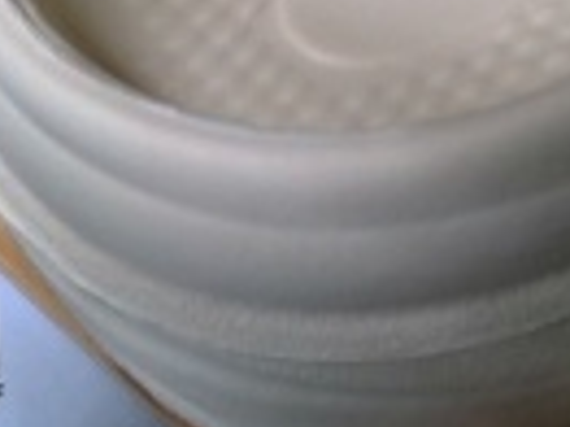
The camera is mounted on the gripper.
camera range to pixel (498, 63): 12.0 centimetres
sensor-to-pixel (432, 424) distance: 9.4 centimetres
pixel (493, 350) depth: 8.7 centimetres
pixel (415, 28) camera range: 12.5 centimetres
less depth (pixel (450, 337) vs pixel (445, 67)): Pixel (450, 337)
